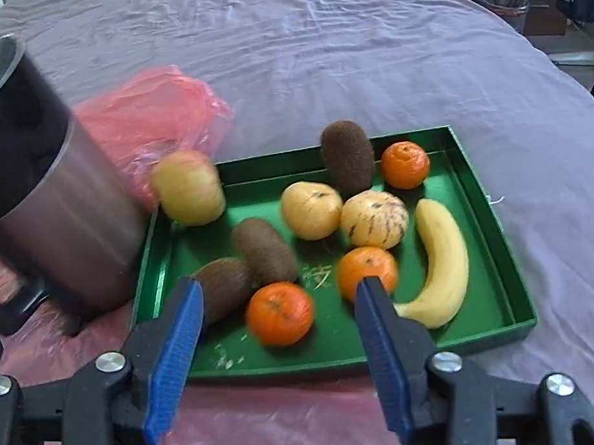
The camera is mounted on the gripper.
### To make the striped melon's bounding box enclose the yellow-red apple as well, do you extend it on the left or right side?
left

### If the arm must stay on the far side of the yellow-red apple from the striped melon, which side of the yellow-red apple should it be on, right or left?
left

